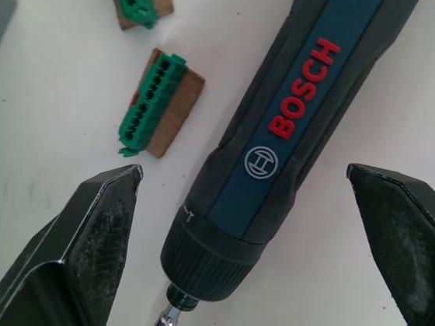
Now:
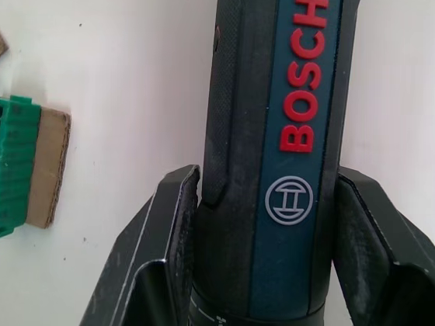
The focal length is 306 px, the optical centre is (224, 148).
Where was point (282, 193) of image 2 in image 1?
moved
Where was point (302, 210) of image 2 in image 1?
moved
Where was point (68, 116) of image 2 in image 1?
[205, 81]
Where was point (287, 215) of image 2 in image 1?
moved
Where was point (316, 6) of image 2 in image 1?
moved
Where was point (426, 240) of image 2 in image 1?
on the gripper
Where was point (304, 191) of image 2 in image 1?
moved
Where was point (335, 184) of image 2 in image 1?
on the gripper
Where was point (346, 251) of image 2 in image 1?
on the gripper
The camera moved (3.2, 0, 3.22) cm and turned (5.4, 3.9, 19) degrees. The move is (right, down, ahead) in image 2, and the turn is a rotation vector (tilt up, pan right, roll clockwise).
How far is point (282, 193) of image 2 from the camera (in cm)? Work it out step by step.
Match in image 1: it moved, so can't triangulate
Depth: about 7.4 cm
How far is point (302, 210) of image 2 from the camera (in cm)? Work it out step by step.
Match in image 1: it moved, so can't triangulate
Depth: about 7.5 cm
